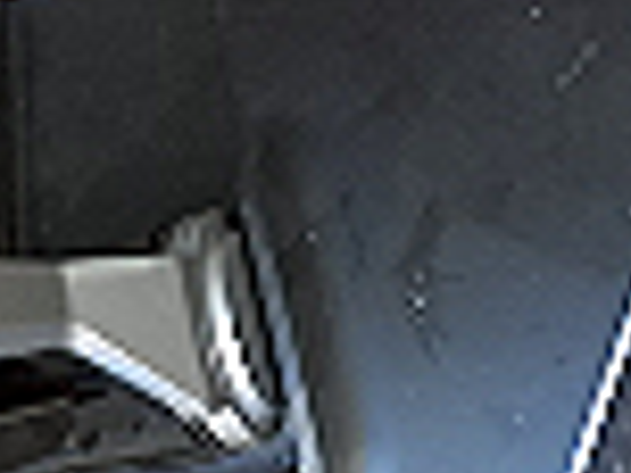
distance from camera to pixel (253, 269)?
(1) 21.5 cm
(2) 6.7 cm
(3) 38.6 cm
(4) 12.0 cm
(3) 38.6 cm
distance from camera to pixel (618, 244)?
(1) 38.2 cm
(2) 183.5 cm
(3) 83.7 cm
(1) 38.2 cm
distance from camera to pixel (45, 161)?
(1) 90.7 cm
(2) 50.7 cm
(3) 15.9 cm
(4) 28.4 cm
(2) 50.7 cm
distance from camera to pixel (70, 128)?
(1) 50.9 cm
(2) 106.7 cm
(1) 50.9 cm
